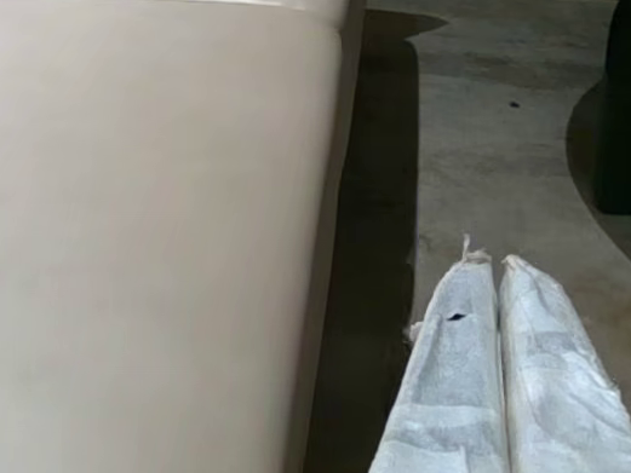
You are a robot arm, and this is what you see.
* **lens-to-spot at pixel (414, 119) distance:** 1.4 m.
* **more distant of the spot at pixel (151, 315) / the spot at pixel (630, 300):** The spot at pixel (630, 300).
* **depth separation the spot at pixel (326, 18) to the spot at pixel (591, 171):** 0.5 m.
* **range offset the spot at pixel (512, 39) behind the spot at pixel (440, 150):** 0.4 m.
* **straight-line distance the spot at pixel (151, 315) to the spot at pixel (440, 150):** 1.0 m.
